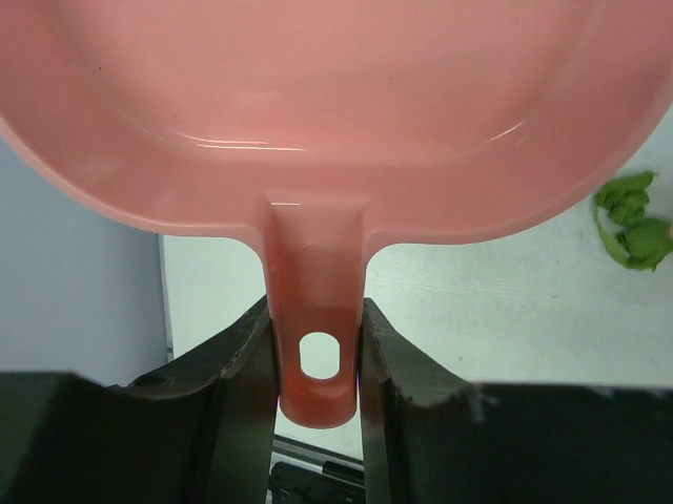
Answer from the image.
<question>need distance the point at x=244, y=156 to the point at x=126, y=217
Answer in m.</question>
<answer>About 0.034 metres</answer>
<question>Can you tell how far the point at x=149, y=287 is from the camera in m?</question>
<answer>About 0.524 metres</answer>
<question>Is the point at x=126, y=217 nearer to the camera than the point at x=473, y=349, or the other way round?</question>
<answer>The point at x=126, y=217</answer>
